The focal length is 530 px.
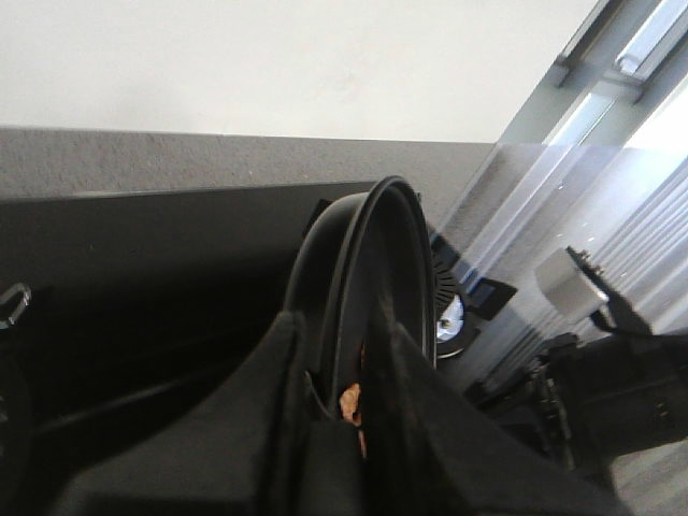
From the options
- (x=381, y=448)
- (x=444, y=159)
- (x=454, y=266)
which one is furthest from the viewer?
(x=444, y=159)

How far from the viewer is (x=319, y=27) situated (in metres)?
0.601

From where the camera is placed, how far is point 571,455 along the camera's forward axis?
11.25 inches

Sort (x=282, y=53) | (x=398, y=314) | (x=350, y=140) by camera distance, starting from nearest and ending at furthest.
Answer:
(x=398, y=314)
(x=282, y=53)
(x=350, y=140)

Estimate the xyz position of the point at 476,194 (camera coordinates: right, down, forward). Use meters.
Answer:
(0.217, -0.066, 0.868)

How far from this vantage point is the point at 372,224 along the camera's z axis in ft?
0.790

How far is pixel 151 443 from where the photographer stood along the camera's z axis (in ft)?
0.210

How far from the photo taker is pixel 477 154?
1031 millimetres

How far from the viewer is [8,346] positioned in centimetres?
31.1

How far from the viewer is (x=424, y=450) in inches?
2.79

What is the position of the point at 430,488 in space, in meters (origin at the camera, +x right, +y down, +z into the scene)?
(0.011, 0.032, 0.066)

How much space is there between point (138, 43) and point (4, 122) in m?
0.137

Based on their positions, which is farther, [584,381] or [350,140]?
[350,140]

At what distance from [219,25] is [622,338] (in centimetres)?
44.6

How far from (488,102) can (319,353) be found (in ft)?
2.909

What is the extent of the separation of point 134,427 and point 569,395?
0.842 ft

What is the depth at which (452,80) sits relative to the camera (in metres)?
0.830

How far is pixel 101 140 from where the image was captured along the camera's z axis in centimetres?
53.7

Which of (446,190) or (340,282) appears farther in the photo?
(446,190)

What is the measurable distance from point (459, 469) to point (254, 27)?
0.555m

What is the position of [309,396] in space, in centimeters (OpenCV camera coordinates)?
(-0.9, 3.9, 12.8)

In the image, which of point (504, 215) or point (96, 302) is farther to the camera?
point (504, 215)

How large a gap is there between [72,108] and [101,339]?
258mm
